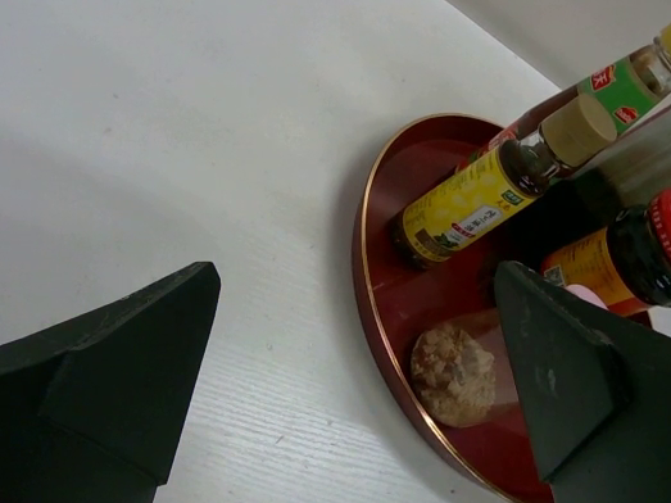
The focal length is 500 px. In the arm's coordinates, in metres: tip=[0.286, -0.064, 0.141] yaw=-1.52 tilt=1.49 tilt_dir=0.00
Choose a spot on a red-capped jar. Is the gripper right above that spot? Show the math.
Red-capped jar: pixel (660, 255)
Going straight down, the gripper lands at: (208, 379)
Offset right in the image: about 0.204 m
Offset up in the image: about 0.071 m
Image right, in the arm's axes = (cos(yaw), sin(yaw)) = (cos(-1.52), sin(-1.52)) = (0.051, -0.999)
Image up, in the arm's axes = (-sin(yaw), cos(yaw)) = (0.999, 0.051)
Move = offset right * image right + offset up * image up = 0.204 * (0.051, -0.999) + 0.071 * (0.999, 0.051) = (0.081, -0.200) m
Goal = tip + move = (0.286, -0.064) + (0.081, -0.200) = (0.367, -0.264) m
Length of the move = sqrt(0.081^2 + (-0.200)^2) = 0.216 m
Lined up (within 0.02 m)? 0.216 >= 0.02, so no
